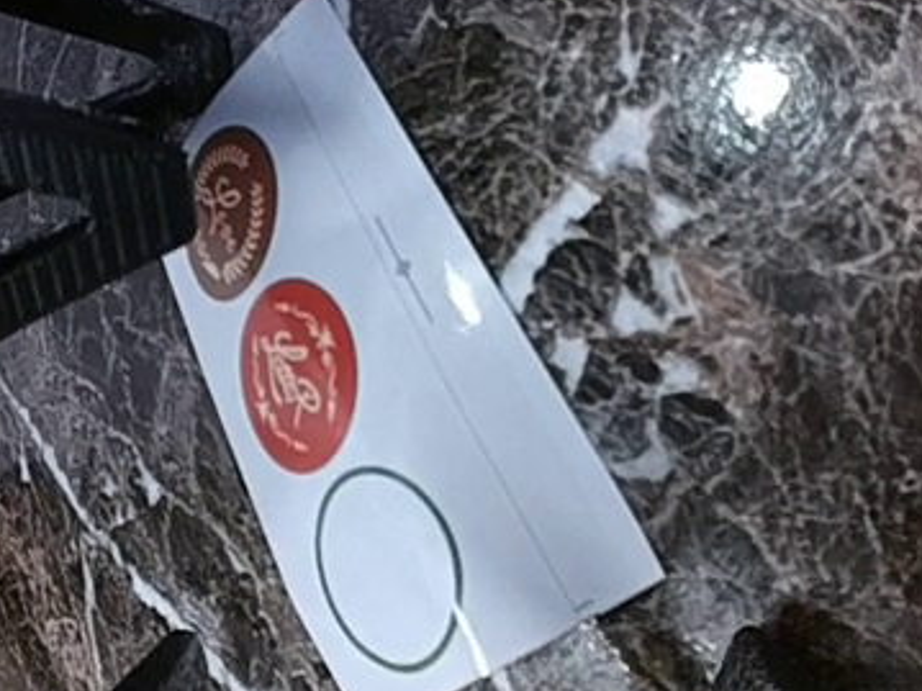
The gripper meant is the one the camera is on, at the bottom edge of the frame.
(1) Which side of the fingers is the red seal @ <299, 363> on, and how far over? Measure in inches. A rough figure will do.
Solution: left 1
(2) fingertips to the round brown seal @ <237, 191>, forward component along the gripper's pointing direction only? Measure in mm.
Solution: 87
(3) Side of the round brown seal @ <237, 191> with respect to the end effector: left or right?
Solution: left
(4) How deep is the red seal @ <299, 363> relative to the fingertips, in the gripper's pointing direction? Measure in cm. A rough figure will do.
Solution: 6
